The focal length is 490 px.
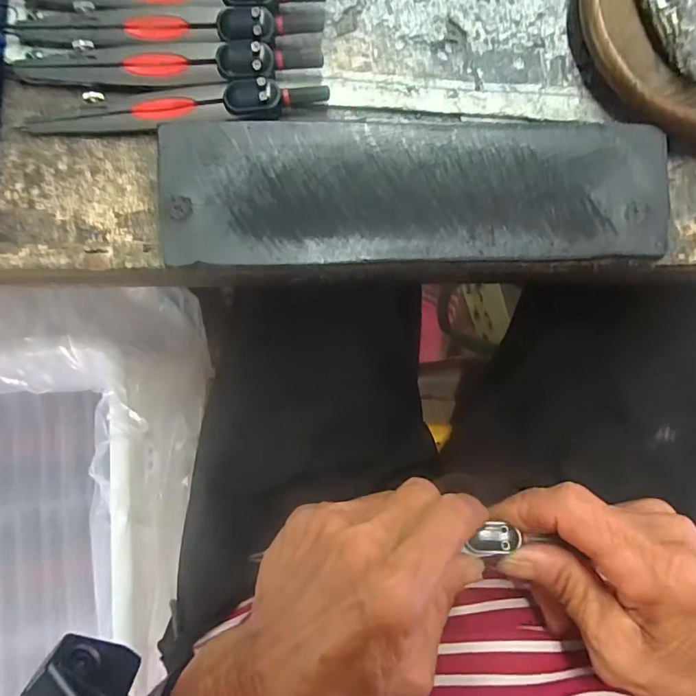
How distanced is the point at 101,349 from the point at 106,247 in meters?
0.152

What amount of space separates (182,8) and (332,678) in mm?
261

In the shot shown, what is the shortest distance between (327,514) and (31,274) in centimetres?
15.9

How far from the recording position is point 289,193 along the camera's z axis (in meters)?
0.203

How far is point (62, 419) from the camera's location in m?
0.537

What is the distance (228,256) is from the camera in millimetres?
199

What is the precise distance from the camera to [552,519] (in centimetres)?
18.9

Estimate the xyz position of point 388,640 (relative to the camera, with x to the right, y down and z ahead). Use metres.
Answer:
(0.013, 0.096, 0.160)

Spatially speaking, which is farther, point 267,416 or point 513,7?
point 267,416

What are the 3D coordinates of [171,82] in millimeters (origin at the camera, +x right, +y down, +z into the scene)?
(-74, -111, 204)

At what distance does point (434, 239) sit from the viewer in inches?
8.04

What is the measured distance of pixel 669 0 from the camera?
0.208 metres

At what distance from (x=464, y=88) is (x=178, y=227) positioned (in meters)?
0.140

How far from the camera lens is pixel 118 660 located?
16.9 centimetres

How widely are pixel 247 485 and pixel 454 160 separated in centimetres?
23.1

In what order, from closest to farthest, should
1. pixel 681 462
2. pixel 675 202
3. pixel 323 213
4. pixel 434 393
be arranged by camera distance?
pixel 323 213
pixel 675 202
pixel 681 462
pixel 434 393

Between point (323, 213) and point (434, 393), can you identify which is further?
point (434, 393)

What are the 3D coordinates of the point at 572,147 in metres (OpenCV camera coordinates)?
(0.096, -0.086, 0.210)

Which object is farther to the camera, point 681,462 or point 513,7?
point 681,462

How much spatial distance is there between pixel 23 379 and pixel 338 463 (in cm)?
22.7

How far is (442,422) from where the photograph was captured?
42.7cm

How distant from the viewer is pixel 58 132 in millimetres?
207

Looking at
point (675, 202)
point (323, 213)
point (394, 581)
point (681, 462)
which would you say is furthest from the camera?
point (681, 462)
